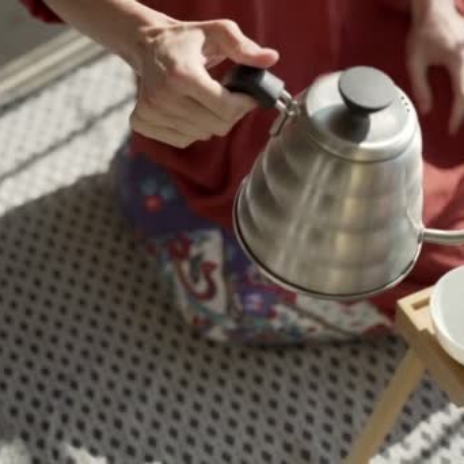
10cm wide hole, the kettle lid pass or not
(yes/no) Yes.
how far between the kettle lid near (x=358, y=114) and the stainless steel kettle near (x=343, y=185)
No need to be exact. ~5cm.
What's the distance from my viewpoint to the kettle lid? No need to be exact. ~95cm.
